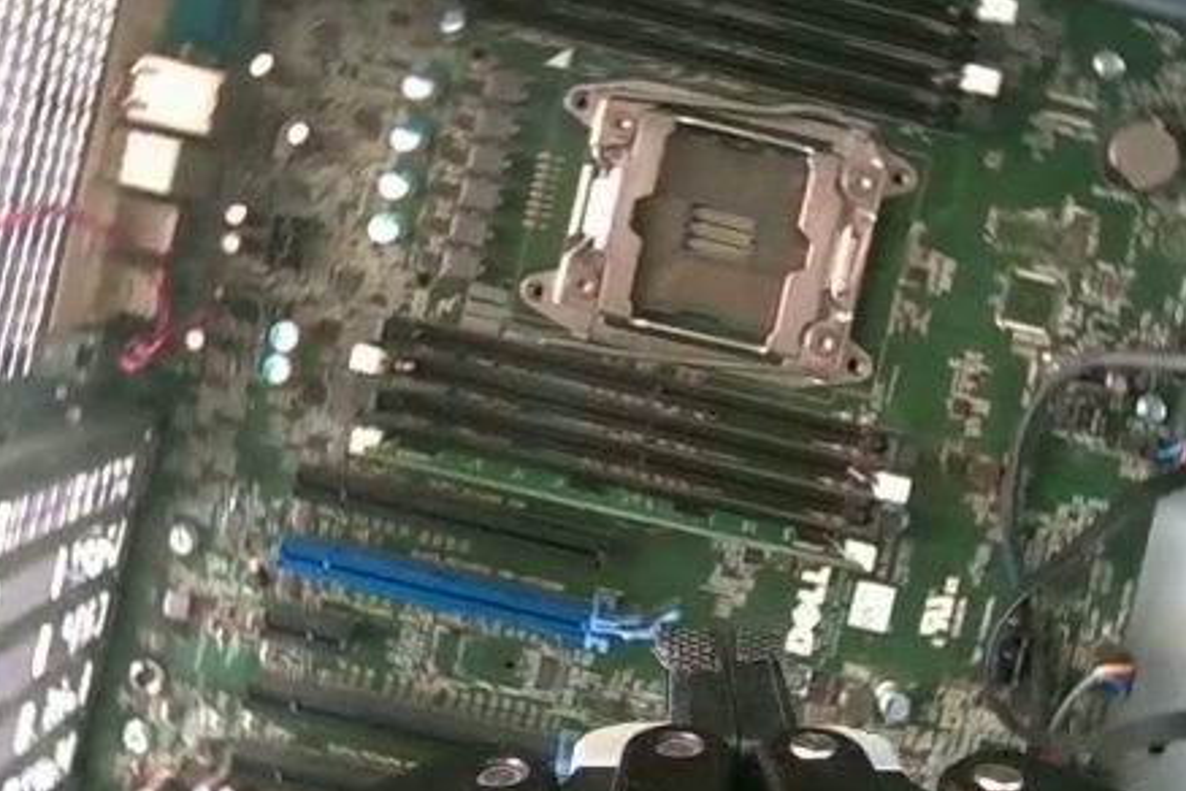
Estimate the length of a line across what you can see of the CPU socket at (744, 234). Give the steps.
Actual span ≈ 8.5 cm
Endpoints: (577, 196), (865, 262)
Span in the image = sqrt((865 - 577)^2 + (262 - 196)^2) = 295 px
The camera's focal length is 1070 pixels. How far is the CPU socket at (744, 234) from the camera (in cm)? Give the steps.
Distance from the camera = focal length * actual span / span in the image = 1070 * 8.5 / 295 = 30.8 cm
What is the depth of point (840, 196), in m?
0.309
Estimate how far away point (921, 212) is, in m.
0.314
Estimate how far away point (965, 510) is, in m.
0.314
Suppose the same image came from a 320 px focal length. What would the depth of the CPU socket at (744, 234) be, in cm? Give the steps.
Distance from the camera = focal length * actual span / span in the image = 320 * 8.5 / 295 = 9.2 cm
